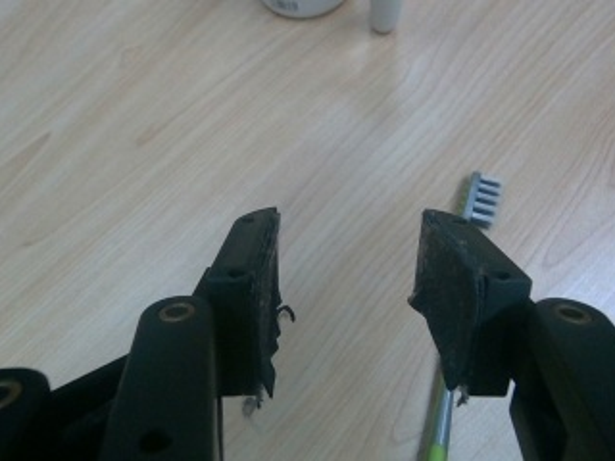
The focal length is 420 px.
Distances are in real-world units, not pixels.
the spot at pixel (x=592, y=339) distance from the spot at pixel (x=91, y=289) - 24.2 cm
the spot at pixel (x=377, y=360) distance from the spot at pixel (x=235, y=264) - 14.8 cm
the spot at pixel (x=471, y=321) distance from the spot at pixel (x=256, y=314) - 4.0 cm
the spot at pixel (x=377, y=360) depth beyond the spot at pixel (x=565, y=304) - 13.8 cm
more remote of the spot at pixel (x=592, y=339) and the spot at pixel (x=91, y=289) - The spot at pixel (x=91, y=289)
distance from camera to the spot at pixel (x=471, y=321) - 7.8 cm
depth at the spot at pixel (x=256, y=314) - 7.8 cm
the spot at pixel (x=235, y=264) z distance from camera - 8.2 cm
